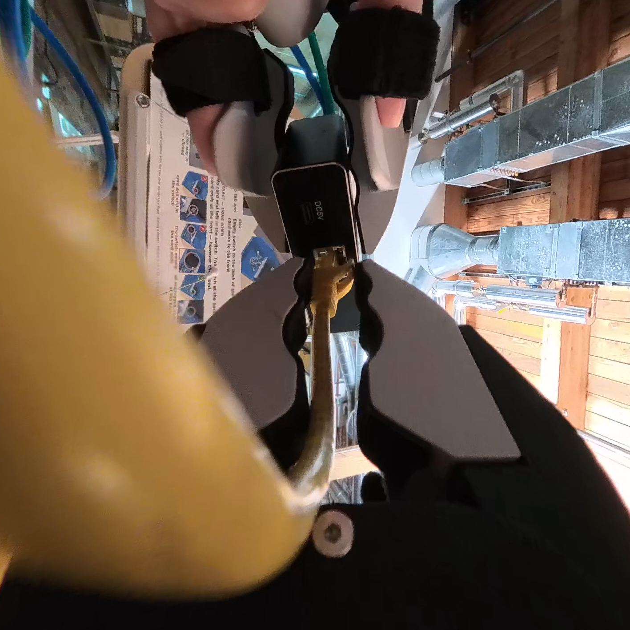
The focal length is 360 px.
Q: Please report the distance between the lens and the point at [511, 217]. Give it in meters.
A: Around 2.89 meters.
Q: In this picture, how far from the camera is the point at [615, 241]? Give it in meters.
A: The camera is 1.62 meters from the point at [615, 241].
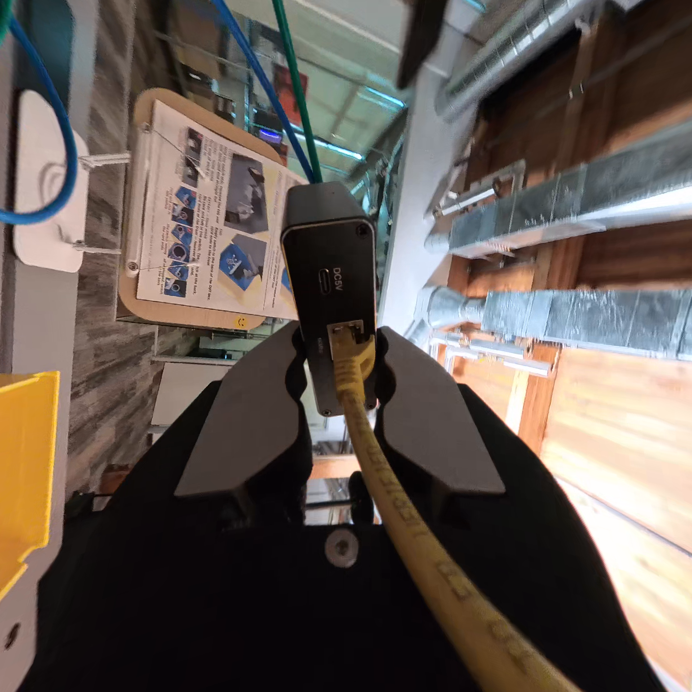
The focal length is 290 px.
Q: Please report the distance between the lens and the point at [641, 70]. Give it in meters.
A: Around 2.05 meters.
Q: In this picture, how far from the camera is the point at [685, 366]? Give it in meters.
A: The camera is 1.70 meters from the point at [685, 366].
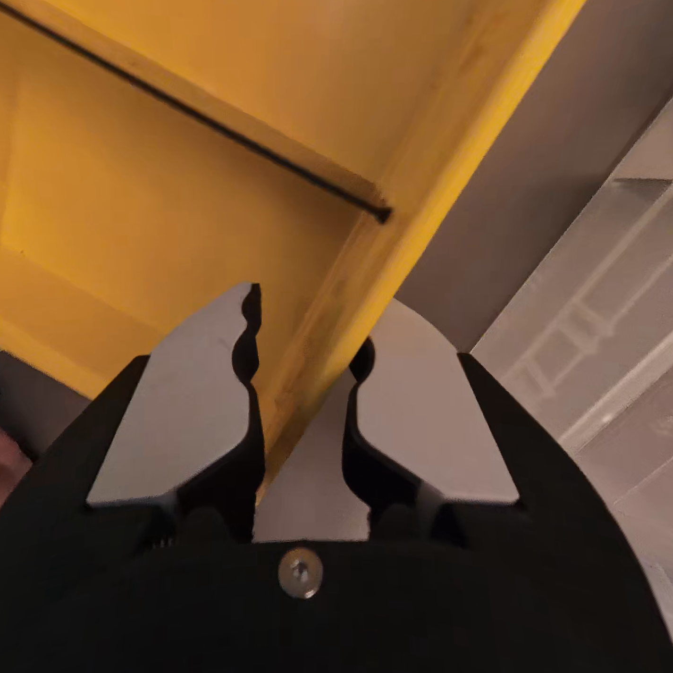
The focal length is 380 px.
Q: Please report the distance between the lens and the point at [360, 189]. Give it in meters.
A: Around 0.13 meters.
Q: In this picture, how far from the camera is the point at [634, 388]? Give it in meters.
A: The camera is 0.09 meters from the point at [634, 388].
